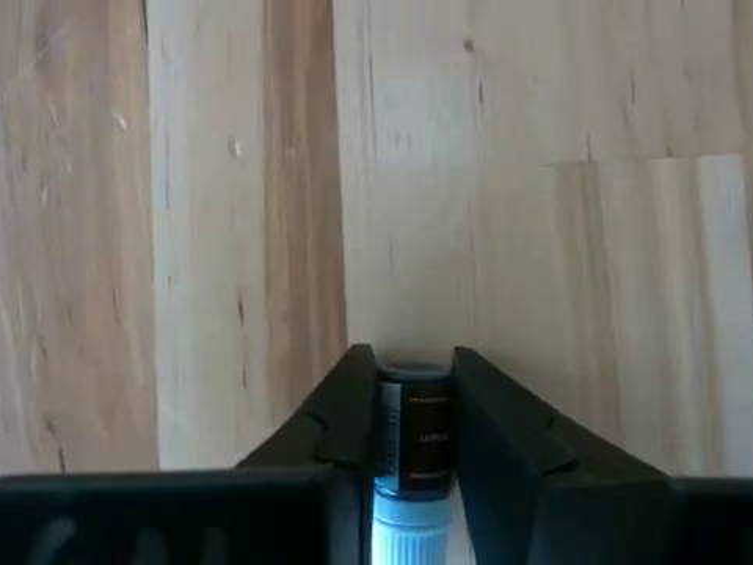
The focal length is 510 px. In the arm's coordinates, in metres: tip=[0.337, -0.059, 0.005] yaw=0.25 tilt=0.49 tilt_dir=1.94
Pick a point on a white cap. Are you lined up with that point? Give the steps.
White cap: pixel (408, 520)
Where the gripper would land: (425, 375)
Offset right in the picture ≈ -0.003 m
Offset up in the picture ≈ -0.025 m
Picture right, in the arm's axes = (cos(yaw), sin(yaw)) = (cos(0.25), sin(0.25)) = (0.969, 0.247)
Picture up, in the arm's axes = (-sin(yaw), cos(yaw)) = (-0.247, 0.969)
Move = offset right · picture right + offset up · picture up = -0.003 · (0.969, 0.247) + (-0.025) · (-0.247, 0.969) = (0.003, -0.025) m
Target = tip + move = (0.337, -0.059) + (0.003, -0.025) = (0.340, -0.084) m
Length of the move = √(0.003² + (-0.025)²) = 0.025 m
Lined up (within 0.02 m)? 0.025 ≥ 0.02, so no
